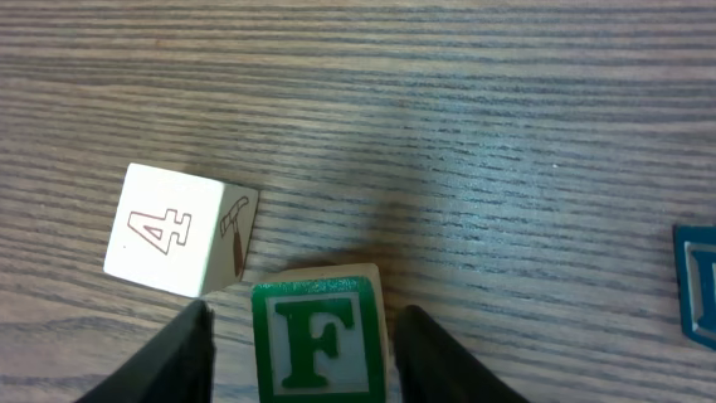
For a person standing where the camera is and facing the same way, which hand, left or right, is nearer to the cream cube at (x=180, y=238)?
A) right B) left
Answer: B
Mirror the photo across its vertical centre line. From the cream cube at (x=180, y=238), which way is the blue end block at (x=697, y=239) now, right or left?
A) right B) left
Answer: B
